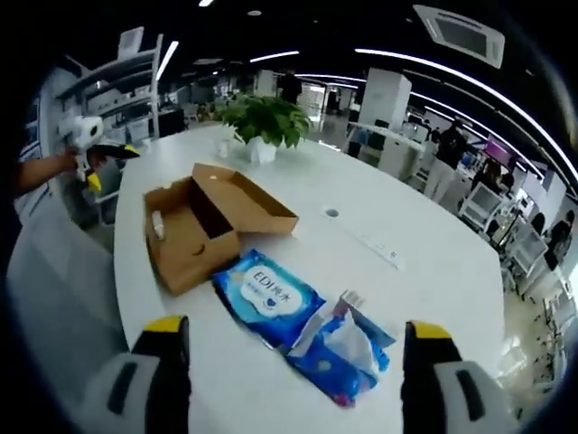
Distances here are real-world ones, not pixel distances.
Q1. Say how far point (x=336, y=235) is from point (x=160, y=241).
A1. approximately 44.9 cm

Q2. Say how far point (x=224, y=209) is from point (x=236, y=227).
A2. approximately 7.1 cm

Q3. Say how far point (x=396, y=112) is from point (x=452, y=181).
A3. approximately 347.8 cm

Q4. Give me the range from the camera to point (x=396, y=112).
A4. approximately 405.3 cm

